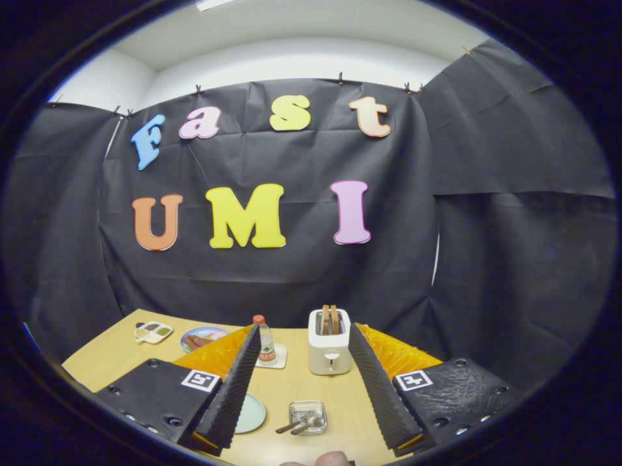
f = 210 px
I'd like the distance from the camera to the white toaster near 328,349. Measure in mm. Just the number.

443

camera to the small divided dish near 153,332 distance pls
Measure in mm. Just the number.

566

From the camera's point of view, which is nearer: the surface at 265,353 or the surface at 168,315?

surface at 265,353

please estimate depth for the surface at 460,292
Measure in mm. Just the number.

645

